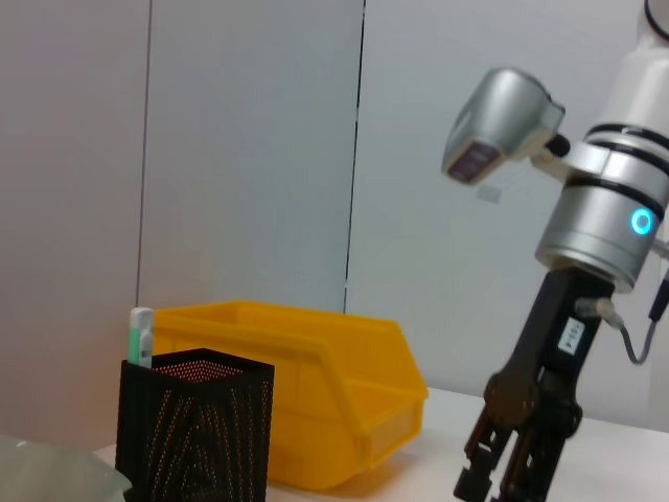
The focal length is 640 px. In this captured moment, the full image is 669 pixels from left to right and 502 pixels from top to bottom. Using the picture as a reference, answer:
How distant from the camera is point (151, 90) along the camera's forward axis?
57.1cm

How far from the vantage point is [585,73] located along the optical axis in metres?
0.779

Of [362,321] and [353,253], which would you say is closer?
[362,321]

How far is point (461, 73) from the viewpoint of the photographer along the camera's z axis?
2.766ft

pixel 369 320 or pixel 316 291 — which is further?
pixel 316 291

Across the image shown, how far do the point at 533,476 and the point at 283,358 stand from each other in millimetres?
203

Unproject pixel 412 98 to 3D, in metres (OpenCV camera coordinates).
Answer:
(0.116, -0.212, 0.872)

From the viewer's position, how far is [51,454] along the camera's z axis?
39.6 cm

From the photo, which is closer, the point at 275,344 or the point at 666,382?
the point at 275,344

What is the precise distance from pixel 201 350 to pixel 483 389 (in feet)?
1.587

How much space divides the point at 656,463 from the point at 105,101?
23.64 inches

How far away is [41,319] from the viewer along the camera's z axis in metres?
0.492

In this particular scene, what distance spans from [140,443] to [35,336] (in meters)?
0.151

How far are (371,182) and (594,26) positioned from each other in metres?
0.335

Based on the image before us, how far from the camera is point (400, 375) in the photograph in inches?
22.66

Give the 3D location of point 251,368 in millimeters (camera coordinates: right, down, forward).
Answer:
(-52, 78, 433)

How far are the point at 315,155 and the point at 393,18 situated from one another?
23.4 cm

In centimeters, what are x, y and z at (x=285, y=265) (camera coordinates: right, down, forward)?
(-5.1, 1.3, 78.0)

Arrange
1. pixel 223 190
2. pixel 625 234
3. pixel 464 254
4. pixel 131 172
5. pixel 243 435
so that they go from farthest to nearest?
1. pixel 464 254
2. pixel 223 190
3. pixel 131 172
4. pixel 243 435
5. pixel 625 234

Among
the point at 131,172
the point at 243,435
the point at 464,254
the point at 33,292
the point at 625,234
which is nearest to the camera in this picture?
the point at 625,234

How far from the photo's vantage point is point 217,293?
26.45 inches

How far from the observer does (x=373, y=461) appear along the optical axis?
473 millimetres

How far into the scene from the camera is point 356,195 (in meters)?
0.909
